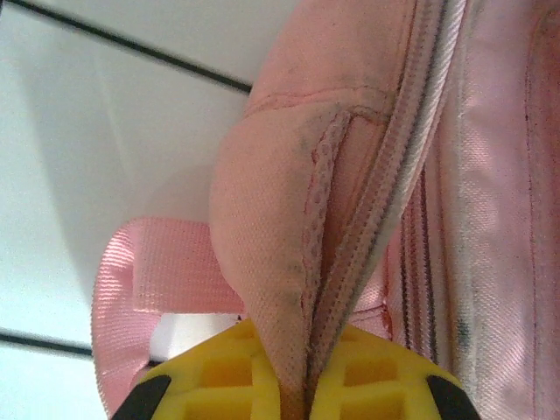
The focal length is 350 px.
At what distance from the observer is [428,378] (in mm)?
65

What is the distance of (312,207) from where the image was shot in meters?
0.082

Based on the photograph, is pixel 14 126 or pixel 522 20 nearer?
pixel 14 126

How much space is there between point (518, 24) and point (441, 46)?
97mm

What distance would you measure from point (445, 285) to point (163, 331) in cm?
11.1

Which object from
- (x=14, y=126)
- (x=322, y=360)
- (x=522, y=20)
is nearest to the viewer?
(x=322, y=360)

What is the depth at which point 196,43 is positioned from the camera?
116mm

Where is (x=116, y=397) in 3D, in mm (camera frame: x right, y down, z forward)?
(-52, 59, 109)

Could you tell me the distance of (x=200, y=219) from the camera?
11.9 centimetres

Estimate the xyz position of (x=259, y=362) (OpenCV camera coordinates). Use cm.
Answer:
(-0.4, 3.1, 7.0)

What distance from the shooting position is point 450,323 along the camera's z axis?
0.454 ft

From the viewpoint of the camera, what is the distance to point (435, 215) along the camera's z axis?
0.144 metres

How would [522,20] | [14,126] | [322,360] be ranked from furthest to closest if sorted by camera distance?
1. [522,20]
2. [14,126]
3. [322,360]

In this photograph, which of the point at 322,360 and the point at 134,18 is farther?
the point at 134,18

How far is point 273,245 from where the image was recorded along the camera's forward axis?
0.255ft

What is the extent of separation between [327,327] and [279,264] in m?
0.017

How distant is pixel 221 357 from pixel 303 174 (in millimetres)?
44

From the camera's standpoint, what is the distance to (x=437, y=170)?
0.146 metres

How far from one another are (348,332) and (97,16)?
120 millimetres

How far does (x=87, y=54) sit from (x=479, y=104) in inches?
6.15

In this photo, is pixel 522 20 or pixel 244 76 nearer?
pixel 244 76

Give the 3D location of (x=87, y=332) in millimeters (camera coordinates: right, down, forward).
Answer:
(-63, 40, 113)

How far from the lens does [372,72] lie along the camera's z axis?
0.093 metres
